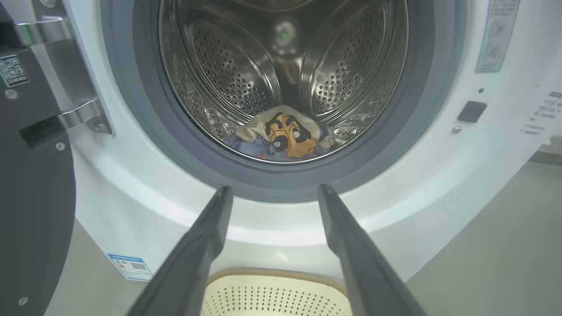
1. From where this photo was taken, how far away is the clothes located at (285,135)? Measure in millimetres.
452
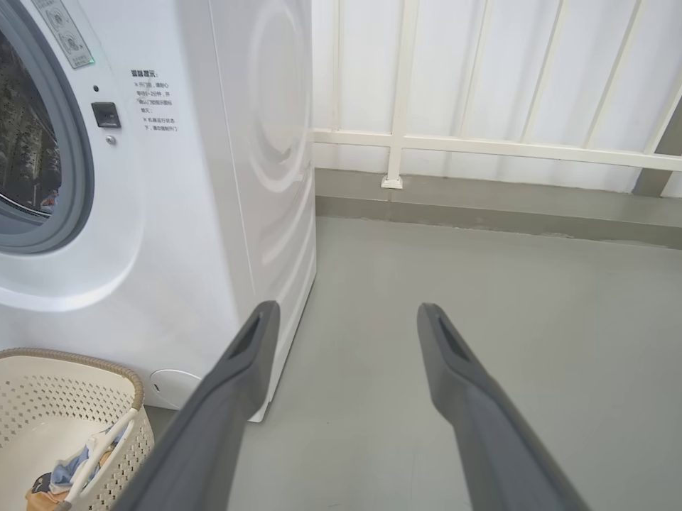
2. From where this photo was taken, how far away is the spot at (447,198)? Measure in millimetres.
1037
